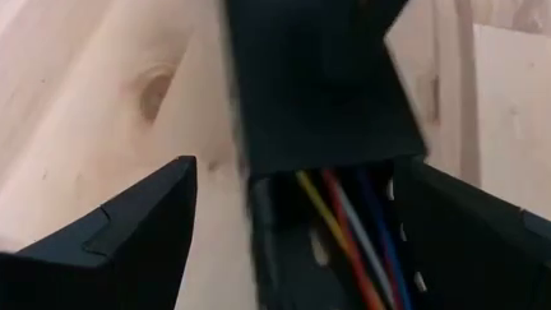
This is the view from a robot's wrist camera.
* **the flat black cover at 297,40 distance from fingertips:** 0.043 metres
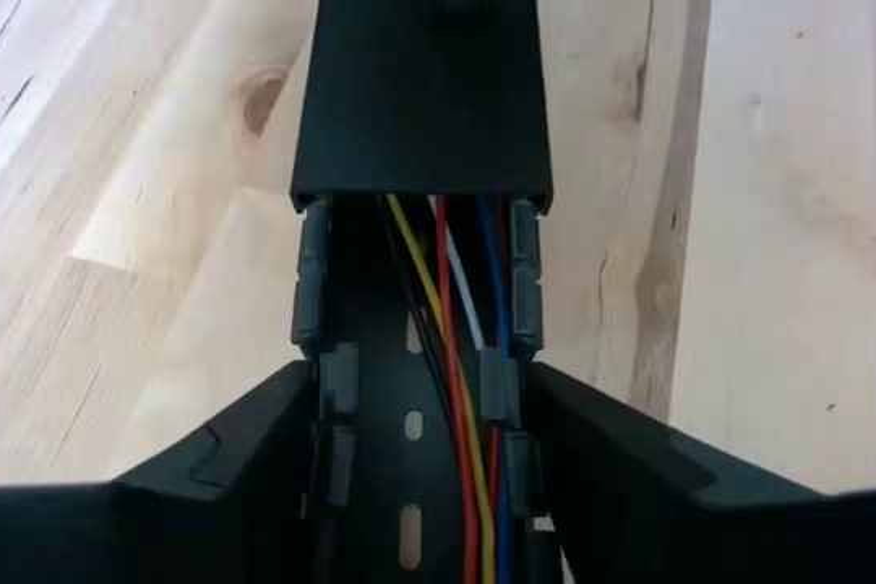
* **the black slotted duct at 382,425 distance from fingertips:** 0.014 metres
